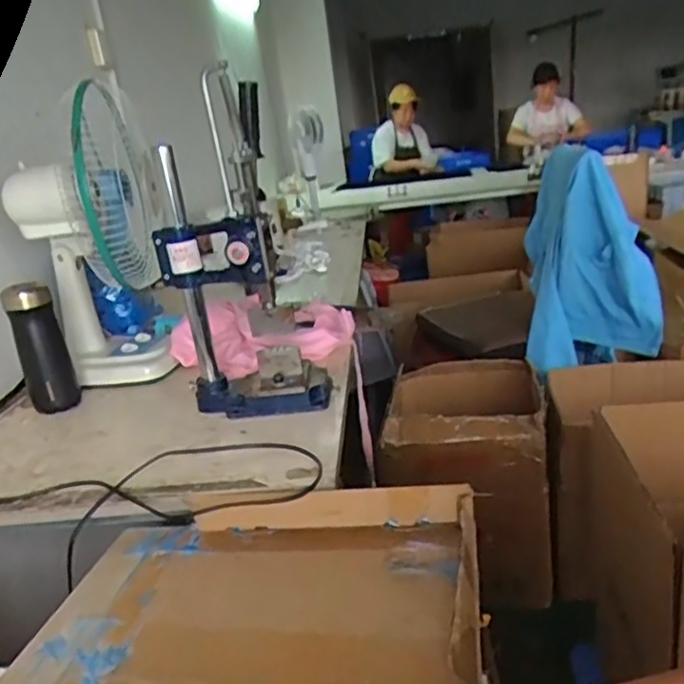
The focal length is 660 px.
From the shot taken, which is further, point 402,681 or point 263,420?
point 263,420

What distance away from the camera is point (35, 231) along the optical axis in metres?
1.181

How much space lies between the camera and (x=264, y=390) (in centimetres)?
96.2

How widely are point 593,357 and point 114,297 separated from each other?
1414mm

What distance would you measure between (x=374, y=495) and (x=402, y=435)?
2.419 feet

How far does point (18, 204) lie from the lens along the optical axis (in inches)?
46.05

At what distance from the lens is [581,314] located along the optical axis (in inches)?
71.73

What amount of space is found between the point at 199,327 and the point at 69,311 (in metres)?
0.380

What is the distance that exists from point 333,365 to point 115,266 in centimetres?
39.7

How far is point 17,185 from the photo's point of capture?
45.72 inches

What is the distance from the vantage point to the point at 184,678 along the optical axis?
53.0 centimetres

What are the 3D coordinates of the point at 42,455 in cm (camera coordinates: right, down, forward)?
(-42.2, 16.0, 93.4)

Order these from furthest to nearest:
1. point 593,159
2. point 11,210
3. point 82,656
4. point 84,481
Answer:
1. point 593,159
2. point 11,210
3. point 84,481
4. point 82,656

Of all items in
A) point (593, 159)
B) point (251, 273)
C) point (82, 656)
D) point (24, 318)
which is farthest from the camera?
point (593, 159)

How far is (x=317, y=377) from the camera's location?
100.2 cm

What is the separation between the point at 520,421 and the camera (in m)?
1.405

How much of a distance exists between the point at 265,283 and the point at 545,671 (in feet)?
3.446

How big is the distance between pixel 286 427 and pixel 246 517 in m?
0.212

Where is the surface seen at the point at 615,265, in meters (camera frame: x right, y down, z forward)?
(0.743, -0.206, 1.773)

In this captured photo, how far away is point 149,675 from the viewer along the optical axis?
537 millimetres

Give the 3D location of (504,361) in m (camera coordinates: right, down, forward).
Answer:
(0.444, 0.055, 1.778)

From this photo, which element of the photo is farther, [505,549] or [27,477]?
[505,549]

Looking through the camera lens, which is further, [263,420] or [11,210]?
[11,210]
